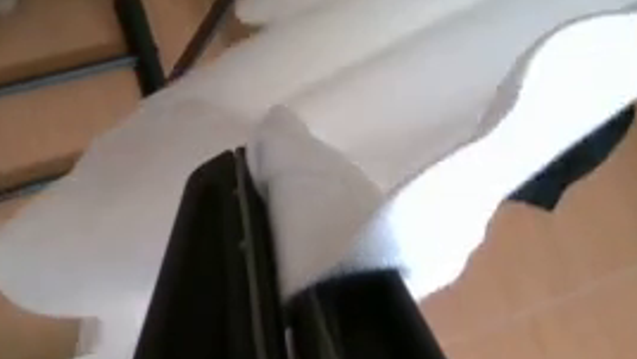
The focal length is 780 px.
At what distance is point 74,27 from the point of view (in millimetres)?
1246

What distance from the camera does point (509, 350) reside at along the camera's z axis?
1440mm

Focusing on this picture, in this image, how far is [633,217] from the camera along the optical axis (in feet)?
5.303

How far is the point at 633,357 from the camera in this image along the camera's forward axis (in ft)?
5.041

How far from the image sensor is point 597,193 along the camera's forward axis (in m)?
1.597

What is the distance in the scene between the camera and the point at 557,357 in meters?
1.473

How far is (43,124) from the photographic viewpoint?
3.913 feet

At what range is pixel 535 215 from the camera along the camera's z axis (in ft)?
5.021
